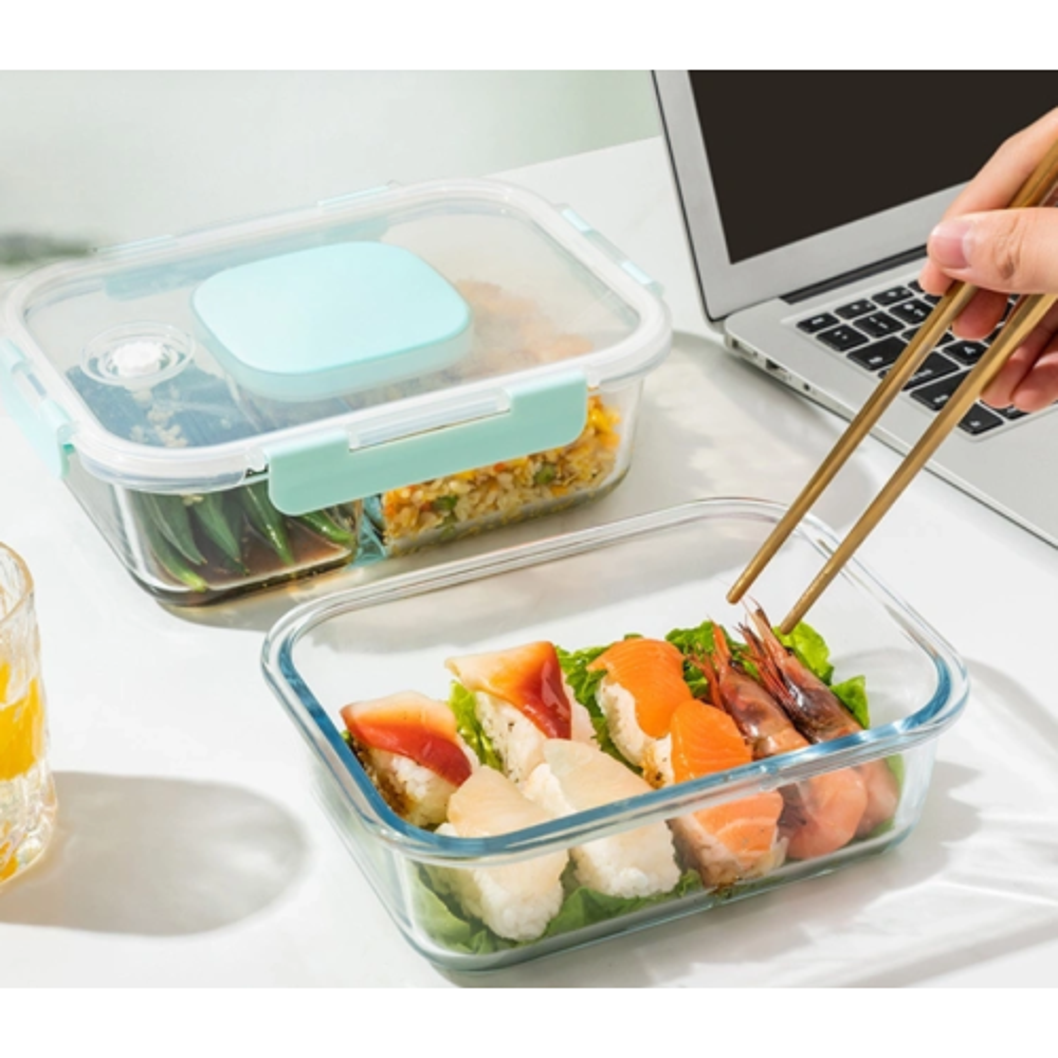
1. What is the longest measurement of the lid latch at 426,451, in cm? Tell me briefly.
Probably 10.8 centimetres.
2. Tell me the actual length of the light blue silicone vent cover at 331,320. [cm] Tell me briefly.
close to 9.3 centimetres
